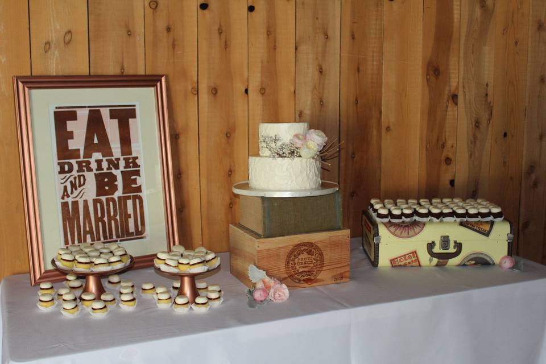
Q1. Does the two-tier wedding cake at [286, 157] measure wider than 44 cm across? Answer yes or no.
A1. No

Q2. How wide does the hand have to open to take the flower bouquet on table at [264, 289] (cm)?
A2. About 11.5 cm

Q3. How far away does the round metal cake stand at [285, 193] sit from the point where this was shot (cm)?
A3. About 224.2 cm

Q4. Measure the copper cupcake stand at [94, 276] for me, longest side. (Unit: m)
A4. About 0.202 m

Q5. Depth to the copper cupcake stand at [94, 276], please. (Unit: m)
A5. About 2.152 m

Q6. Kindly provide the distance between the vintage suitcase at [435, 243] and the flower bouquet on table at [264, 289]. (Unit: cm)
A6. About 59.1 cm

